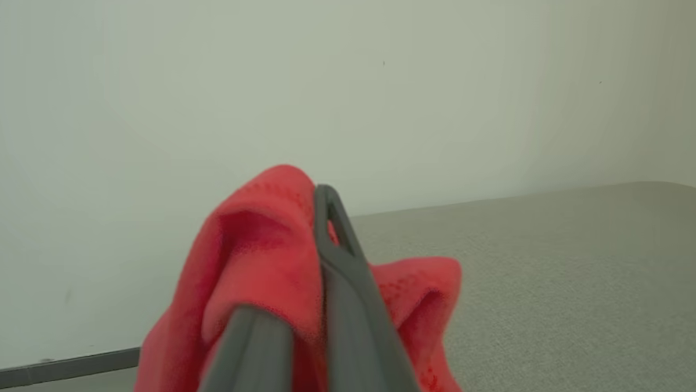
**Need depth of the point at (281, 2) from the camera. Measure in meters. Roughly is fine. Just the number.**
0.56

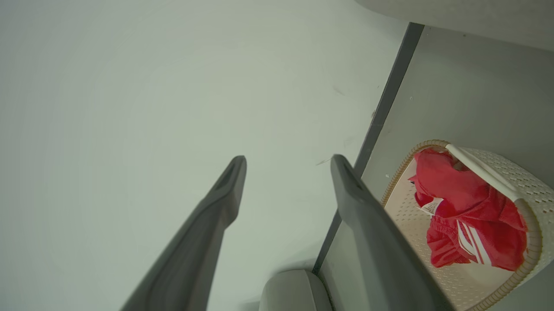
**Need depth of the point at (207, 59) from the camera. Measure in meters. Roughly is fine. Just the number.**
0.48

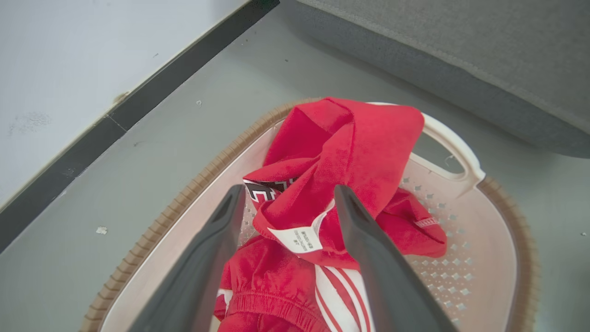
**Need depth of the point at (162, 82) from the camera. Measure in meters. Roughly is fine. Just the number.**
0.38

